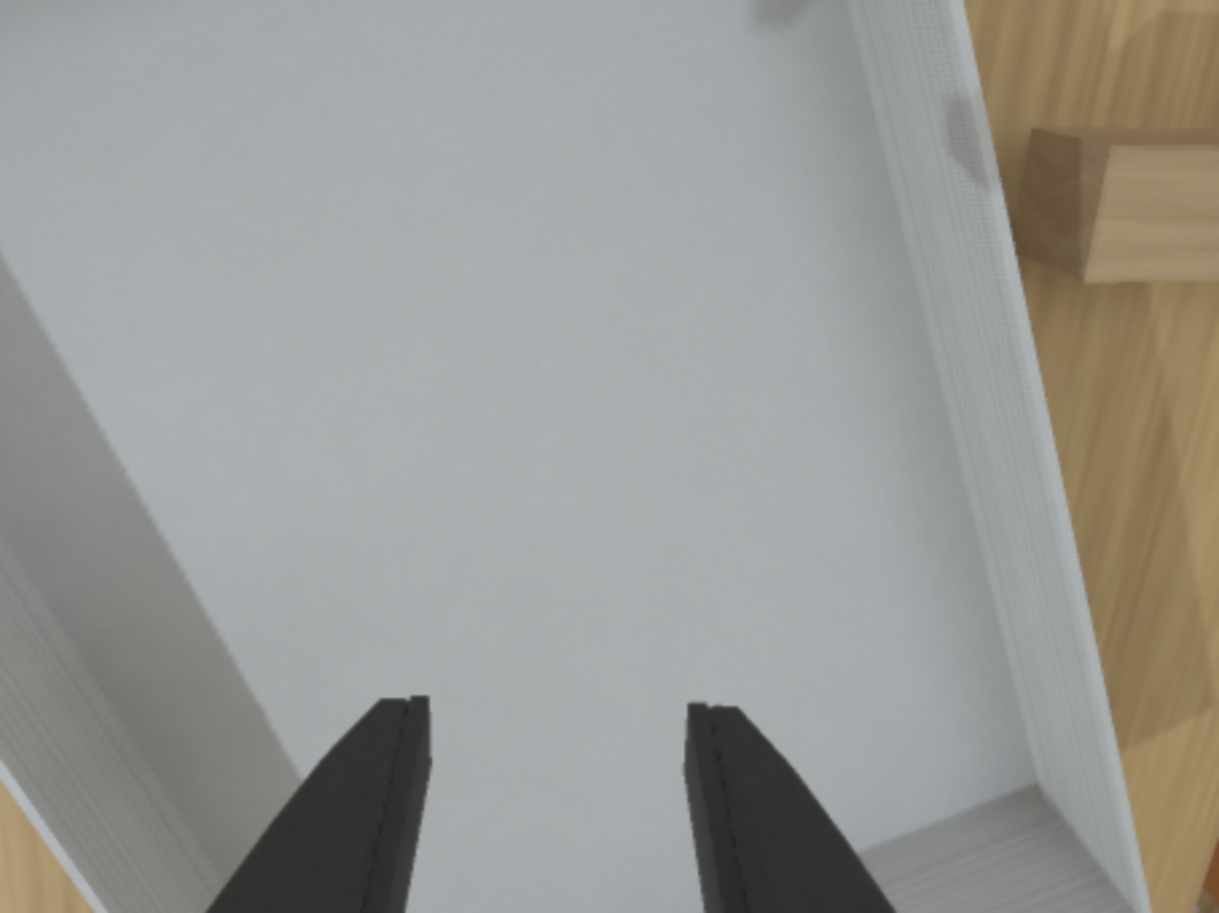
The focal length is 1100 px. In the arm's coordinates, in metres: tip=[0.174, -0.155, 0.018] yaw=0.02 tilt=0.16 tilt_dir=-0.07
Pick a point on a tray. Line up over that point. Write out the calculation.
Tray: at (444, 355)
Going straight down, the gripper lands at: (486, 422)
Gap right in the picture ≈ -0.009 m
Gap up in the picture ≈ 0.014 m
Picture right, in the arm's axes = (cos(yaw), sin(yaw)) = (cos(0.02), sin(0.02)) = (1.000, 0.020)
Picture up, in the arm's axes = (-sin(yaw), cos(yaw)) = (-0.020, 1.000)
Move = gap right × picture right + gap up × picture up = -0.009 × (1.000, 0.020) + 0.014 × (-0.020, 1.000) = (-0.009, 0.014) m
Goal = tip + move = (0.174, -0.155) + (-0.009, 0.014) = (0.165, -0.141) m
Distance to move = √((-0.009)² + 0.014²) = 0.017 m
Lined up before moving (within 0.02 m)? 0.017 < 0.02, so yes
